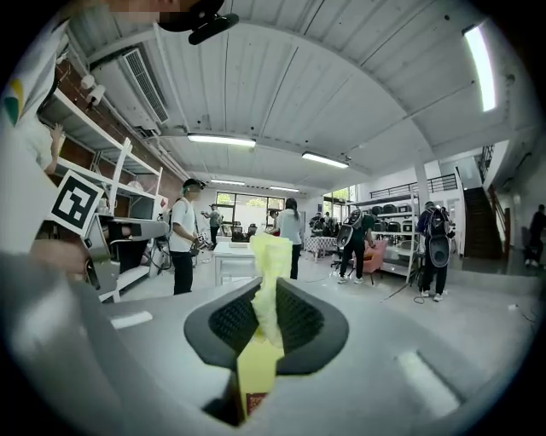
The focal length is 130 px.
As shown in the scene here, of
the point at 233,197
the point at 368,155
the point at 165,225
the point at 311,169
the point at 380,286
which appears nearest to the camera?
the point at 165,225

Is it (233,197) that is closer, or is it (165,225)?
(165,225)

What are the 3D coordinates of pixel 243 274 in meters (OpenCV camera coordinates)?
(-0.280, 0.628, 1.251)

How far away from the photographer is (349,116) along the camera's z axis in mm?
1548

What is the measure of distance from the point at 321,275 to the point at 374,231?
5.557ft

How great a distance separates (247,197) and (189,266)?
3694mm

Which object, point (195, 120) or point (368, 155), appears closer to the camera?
point (195, 120)

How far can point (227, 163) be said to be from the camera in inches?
140.46

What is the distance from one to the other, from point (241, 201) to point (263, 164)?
1663 millimetres

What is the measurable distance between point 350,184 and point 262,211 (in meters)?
3.243

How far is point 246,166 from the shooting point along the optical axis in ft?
12.154

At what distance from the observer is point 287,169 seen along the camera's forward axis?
12.169 ft

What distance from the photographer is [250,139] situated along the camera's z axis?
1986 millimetres

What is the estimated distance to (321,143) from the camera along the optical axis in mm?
2411

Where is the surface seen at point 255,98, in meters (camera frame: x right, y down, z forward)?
(-0.214, -1.670, 1.460)

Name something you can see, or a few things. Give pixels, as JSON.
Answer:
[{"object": "cloth", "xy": [266, 289]}]

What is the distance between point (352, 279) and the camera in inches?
85.48

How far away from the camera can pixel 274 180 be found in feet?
14.289
